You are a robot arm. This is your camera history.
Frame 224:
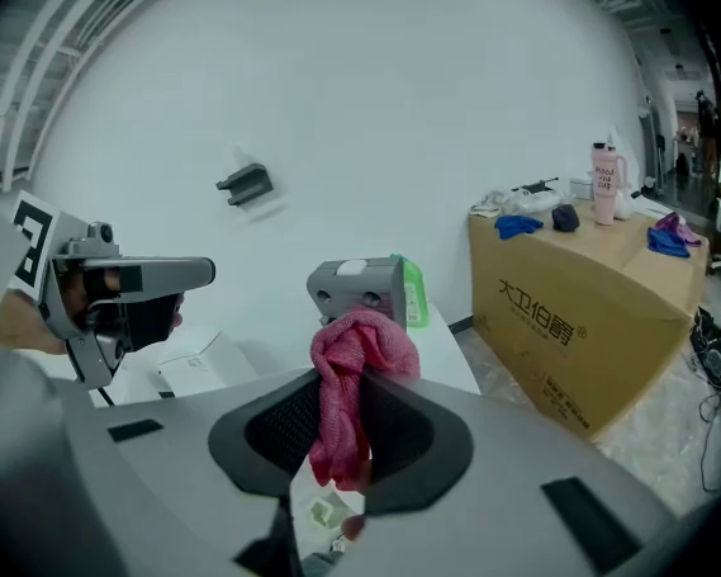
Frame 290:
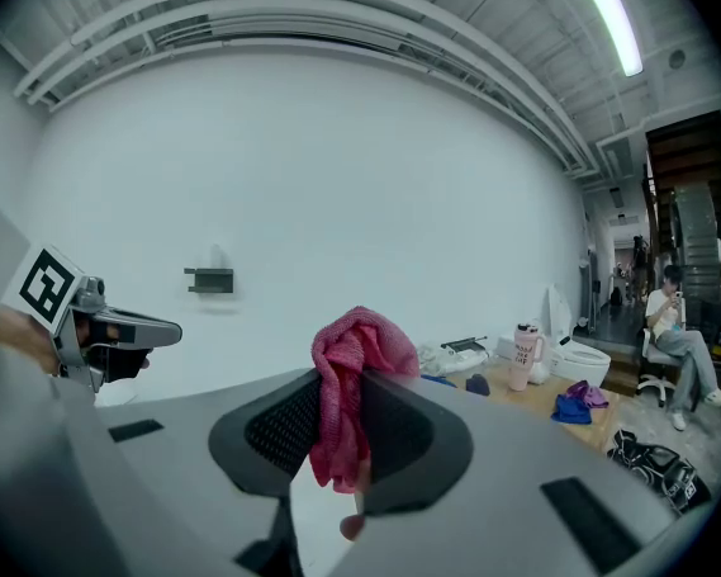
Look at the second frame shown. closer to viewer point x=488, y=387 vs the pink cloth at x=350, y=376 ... the pink cloth at x=350, y=376
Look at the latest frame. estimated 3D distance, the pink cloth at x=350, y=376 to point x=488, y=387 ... 738 mm
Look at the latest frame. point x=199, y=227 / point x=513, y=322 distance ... 1920 mm
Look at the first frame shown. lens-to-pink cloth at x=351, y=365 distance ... 95 mm
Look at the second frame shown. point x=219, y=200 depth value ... 616 mm
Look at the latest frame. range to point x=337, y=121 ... 745 mm
